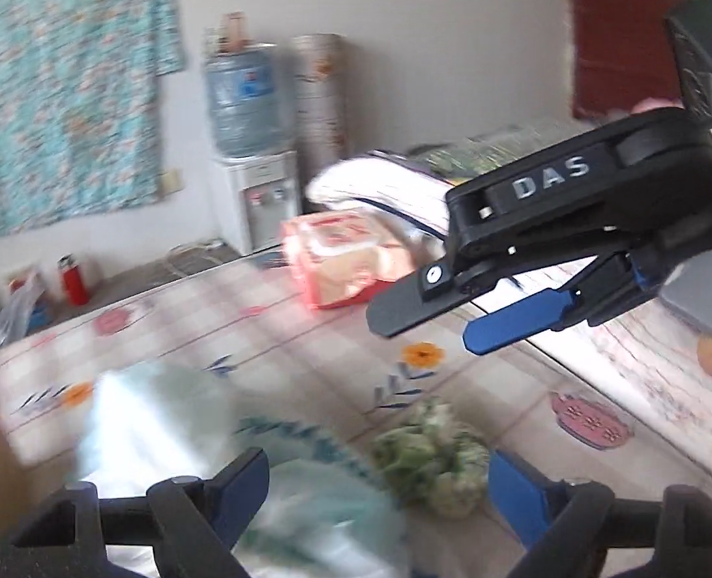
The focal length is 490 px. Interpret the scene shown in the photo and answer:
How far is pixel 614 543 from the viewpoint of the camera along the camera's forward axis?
0.08 meters

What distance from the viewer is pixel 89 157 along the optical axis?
154.5 centimetres

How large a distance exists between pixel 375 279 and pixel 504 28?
223.5 centimetres

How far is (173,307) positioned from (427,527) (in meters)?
0.39

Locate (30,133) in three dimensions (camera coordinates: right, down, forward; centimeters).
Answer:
(-115.7, -58.6, 138.7)

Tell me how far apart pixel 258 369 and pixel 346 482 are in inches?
8.41

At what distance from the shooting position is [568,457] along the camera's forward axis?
309 millimetres

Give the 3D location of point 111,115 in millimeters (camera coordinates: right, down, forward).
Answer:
(-886, -652, 1530)

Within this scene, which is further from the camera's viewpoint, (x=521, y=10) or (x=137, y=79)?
(x=521, y=10)

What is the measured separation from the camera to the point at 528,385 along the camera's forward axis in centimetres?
38.1

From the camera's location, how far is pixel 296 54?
1.69m

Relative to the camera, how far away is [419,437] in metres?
0.30

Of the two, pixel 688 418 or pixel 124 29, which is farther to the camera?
pixel 124 29

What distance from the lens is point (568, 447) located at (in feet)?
1.04

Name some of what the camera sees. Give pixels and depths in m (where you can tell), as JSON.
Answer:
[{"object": "flowered sheet", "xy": [323, 355], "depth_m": 0.438}, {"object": "water dispenser", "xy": [251, 114]}, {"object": "folded quilt", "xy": [394, 186], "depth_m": 0.592}, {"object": "pink soft pack", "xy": [349, 257], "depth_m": 0.483}, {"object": "hanging teal cloth", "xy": [16, 81], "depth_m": 1.286}]

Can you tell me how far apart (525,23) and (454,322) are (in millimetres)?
2382

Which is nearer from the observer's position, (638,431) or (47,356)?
(638,431)

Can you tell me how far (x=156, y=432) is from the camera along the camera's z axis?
0.21 meters
